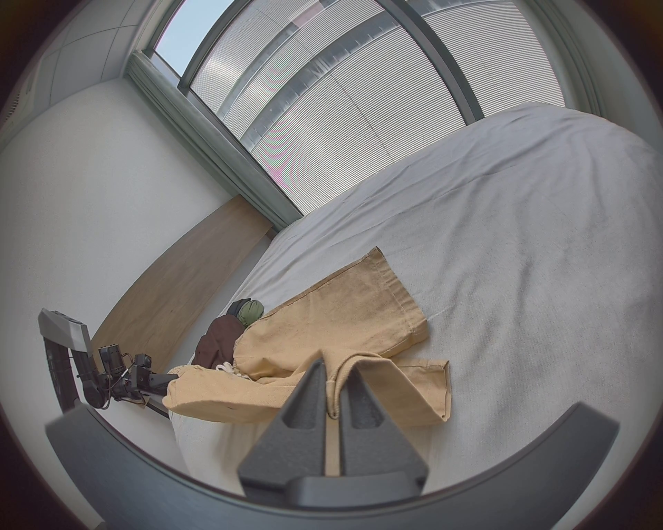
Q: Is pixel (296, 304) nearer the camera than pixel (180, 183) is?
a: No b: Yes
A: b
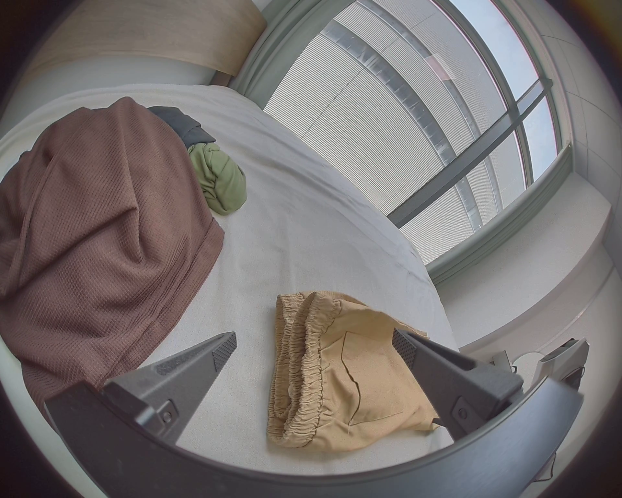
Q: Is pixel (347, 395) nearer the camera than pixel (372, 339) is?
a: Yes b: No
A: a
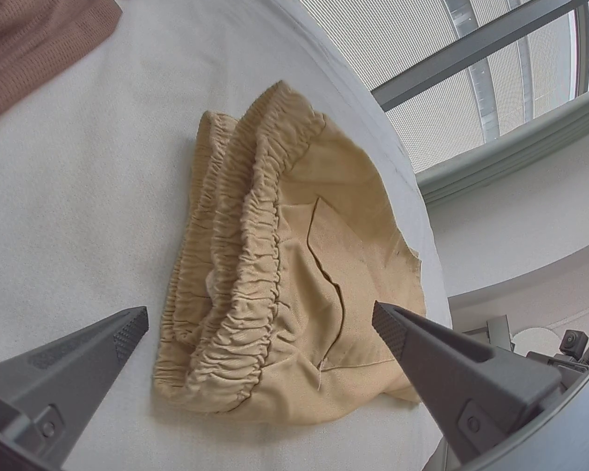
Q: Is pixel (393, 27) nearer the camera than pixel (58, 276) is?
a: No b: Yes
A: a
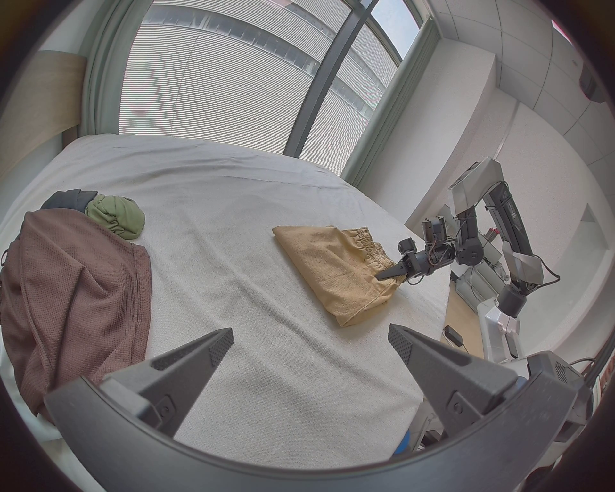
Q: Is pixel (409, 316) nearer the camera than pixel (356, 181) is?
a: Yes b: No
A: a
